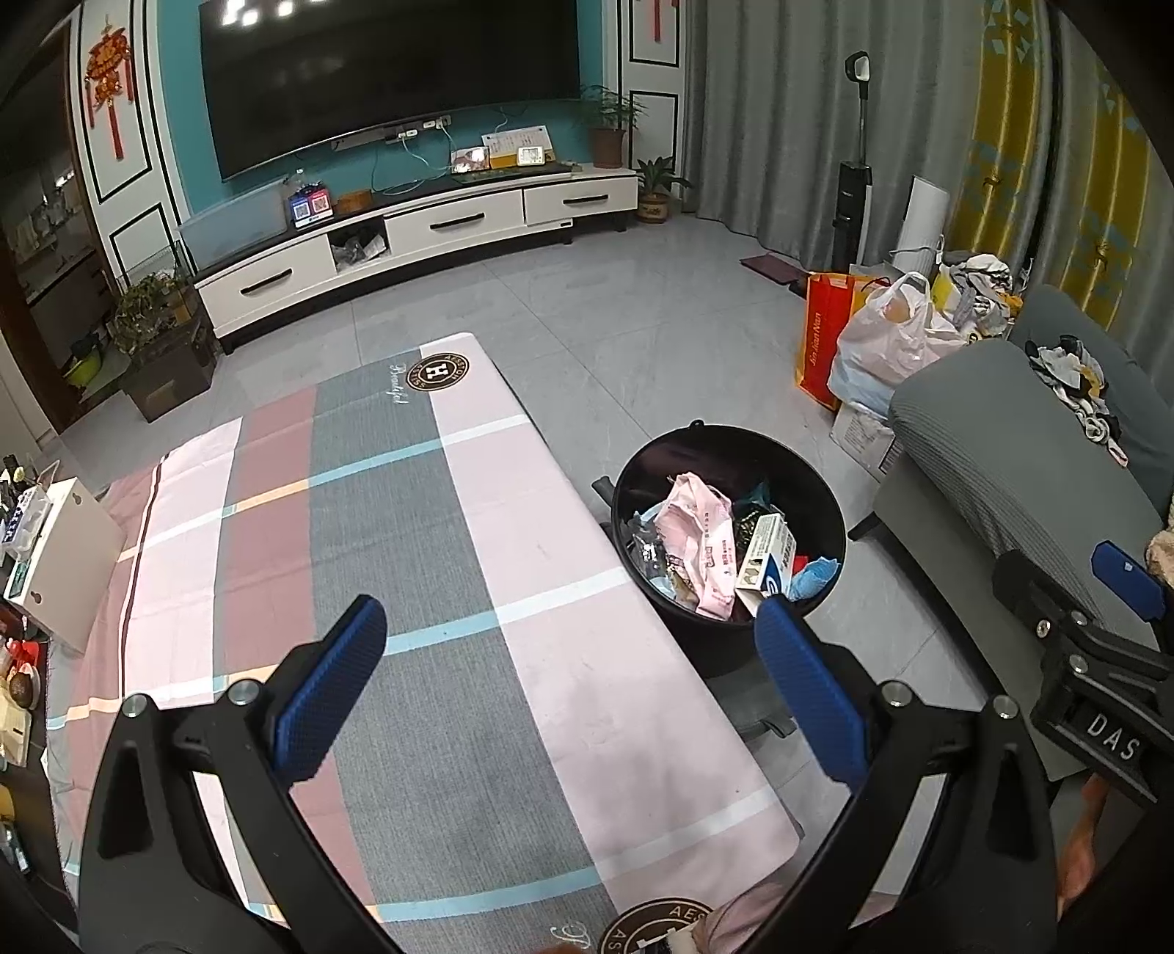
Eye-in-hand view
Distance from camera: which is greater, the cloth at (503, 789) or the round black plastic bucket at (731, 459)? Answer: the round black plastic bucket
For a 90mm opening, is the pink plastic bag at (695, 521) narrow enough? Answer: yes
